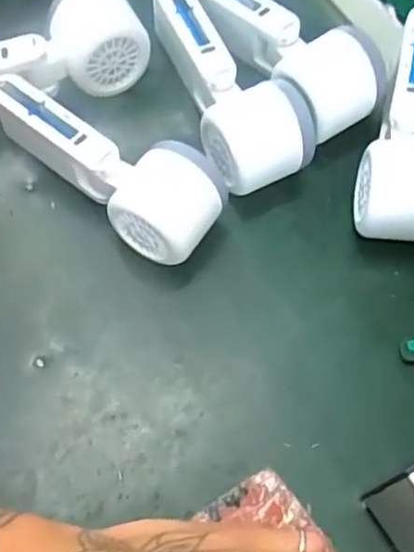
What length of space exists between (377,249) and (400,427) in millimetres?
117

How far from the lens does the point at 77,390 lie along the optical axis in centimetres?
38.7

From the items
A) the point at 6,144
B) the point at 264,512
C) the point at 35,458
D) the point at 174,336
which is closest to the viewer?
the point at 264,512

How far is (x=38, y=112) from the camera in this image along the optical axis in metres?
0.42

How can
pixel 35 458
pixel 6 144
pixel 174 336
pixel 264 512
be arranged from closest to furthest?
pixel 264 512 < pixel 35 458 < pixel 174 336 < pixel 6 144

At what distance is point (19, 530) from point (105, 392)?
120 millimetres

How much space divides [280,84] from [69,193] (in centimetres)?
15.2

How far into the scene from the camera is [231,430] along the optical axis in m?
0.38

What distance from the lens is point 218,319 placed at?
41.5 cm

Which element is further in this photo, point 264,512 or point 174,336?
point 174,336

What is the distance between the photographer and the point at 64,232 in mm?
436

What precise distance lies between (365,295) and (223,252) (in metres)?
0.10

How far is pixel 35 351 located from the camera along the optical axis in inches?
15.69

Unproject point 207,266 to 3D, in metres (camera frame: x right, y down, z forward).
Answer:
(0.000, -0.005, 0.431)

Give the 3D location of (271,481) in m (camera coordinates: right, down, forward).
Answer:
(0.033, 0.104, 0.326)

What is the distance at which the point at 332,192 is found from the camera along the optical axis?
1.498ft

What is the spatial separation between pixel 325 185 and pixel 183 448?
0.20m

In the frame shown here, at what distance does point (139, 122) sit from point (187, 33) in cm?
7.0

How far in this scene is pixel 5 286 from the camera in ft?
1.36

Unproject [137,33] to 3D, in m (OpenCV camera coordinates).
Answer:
(-0.048, -0.160, 0.460)

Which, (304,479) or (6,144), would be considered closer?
(304,479)

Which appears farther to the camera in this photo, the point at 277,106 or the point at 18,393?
the point at 277,106

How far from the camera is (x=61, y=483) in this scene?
1.184 feet
